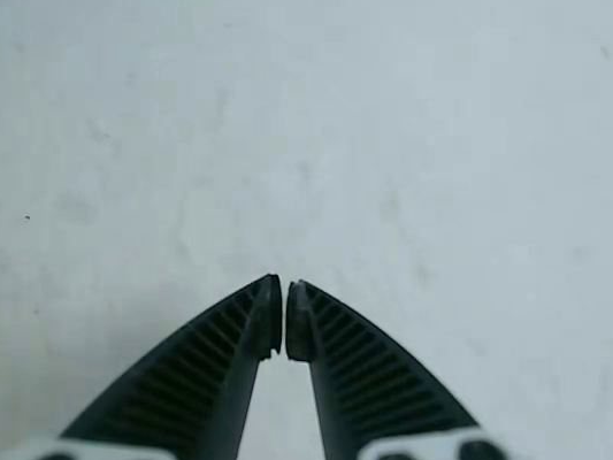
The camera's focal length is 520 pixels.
- Give the depth of the spot at pixel (268, 291) relative to the camera. (Unit: centimetres) No need to be exact. Number only.
= 13
- Camera-to-spot at pixel (278, 166) range? (Unit: centimetres) No need to be exact. Number only.
= 24
- What's the distance from my viewpoint to the spot at pixel (467, 94)? (Unit: centimetres) No need to be exact. Number only.
= 25
- Let me know the depth of the spot at pixel (93, 365). (Unit: centimetres) No need to be exact. Number only.
= 20
- what depth is the spot at pixel (239, 230) at
(Unit: centimetres) No need to be exact. Number only.
= 22
- Give me the range from the camera to the spot at pixel (464, 335). (Unit: centimetres) No need to be exact. Number only.
= 20
- distance from camera to the spot at pixel (2, 326)? (Unit: centimetres) No need to be exact. Number only.
= 21
